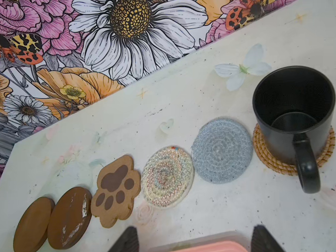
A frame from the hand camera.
Tell the distance of the fingers tips to the black mug near (294, 105). 248 mm
